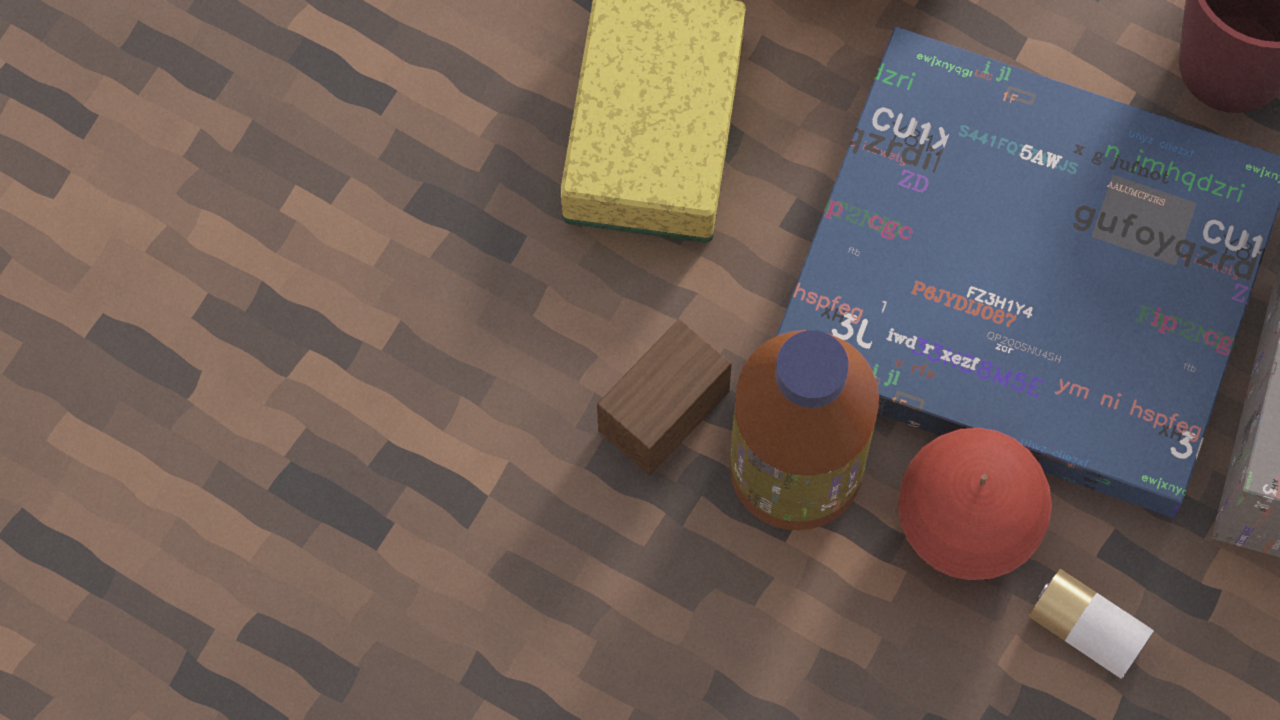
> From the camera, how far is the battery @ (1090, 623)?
132 cm
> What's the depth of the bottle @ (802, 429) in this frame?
126 cm
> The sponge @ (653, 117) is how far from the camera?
139 cm
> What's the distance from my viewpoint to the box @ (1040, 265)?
138 cm
